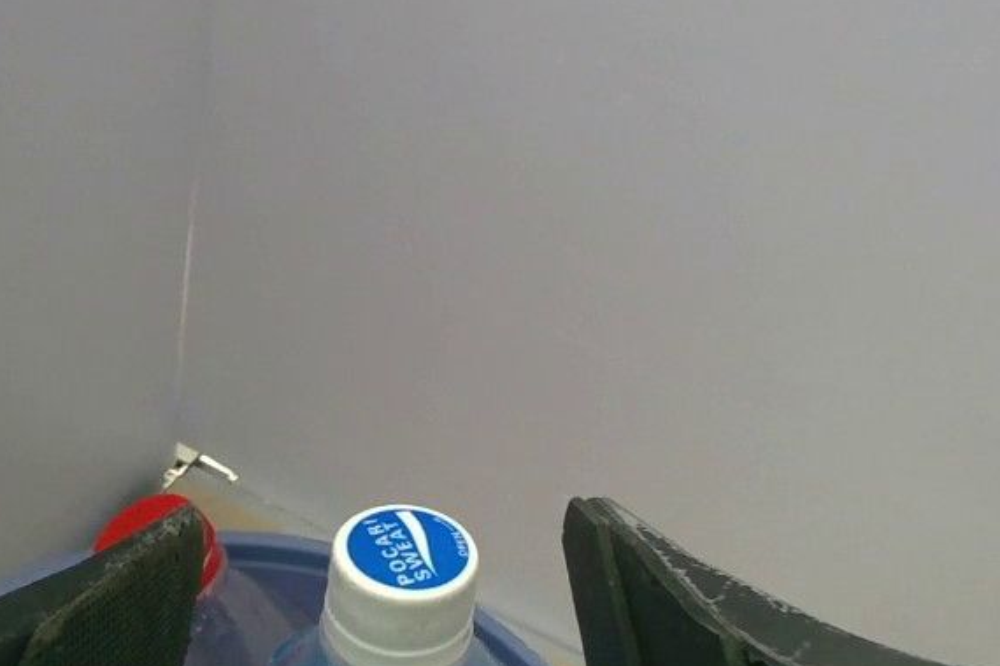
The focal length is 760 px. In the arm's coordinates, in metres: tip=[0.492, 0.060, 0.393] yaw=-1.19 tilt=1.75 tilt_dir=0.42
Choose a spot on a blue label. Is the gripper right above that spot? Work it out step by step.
Blue label: at (407, 544)
Spot straight below the gripper: (390, 535)
Offset right in the image ≈ 0.004 m
Offset up in the image ≈ -0.001 m
Image right, in the arm's axes = (cos(yaw), sin(yaw)) = (cos(-1.19), sin(-1.19)) = (0.372, -0.928)
Image up, in the arm's axes = (-sin(yaw), cos(yaw)) = (0.928, 0.372)
Move = offset right × image right + offset up × image up = 0.004 × (0.372, -0.928) + (-0.001) × (0.928, 0.372) = (0.001, -0.004) m
New position = tip + move = (0.492, 0.060) + (0.001, -0.004) = (0.493, 0.056) m
Length of the move = √(0.001² + (-0.004)²) = 0.004 m
Lined up (within 0.02 m)? 0.004 < 0.02, so yes
